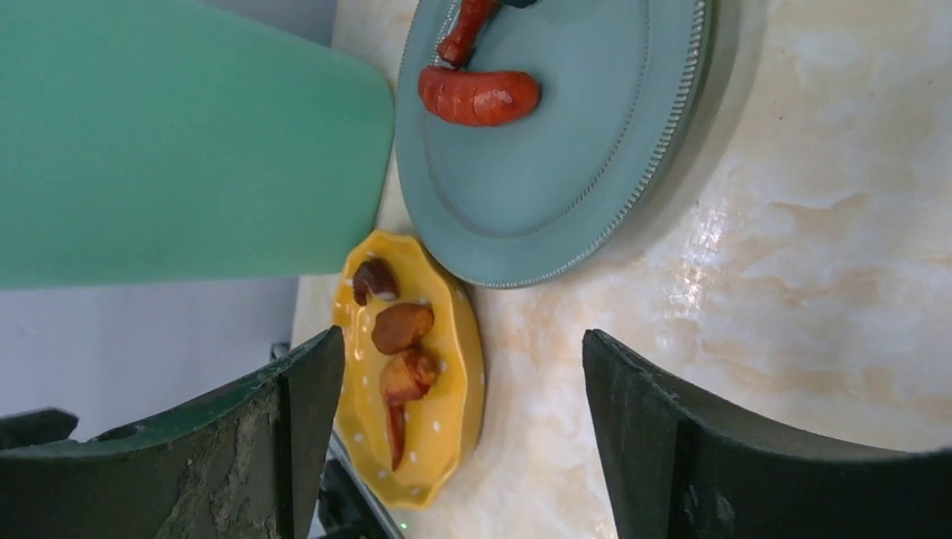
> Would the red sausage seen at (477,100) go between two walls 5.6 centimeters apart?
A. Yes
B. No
A.
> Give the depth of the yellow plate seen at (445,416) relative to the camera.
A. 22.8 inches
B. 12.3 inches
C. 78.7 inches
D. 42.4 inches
B.
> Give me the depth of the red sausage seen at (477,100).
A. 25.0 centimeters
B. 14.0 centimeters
A.
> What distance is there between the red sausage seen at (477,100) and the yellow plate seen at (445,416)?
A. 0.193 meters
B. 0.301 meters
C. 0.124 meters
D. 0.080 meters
A.
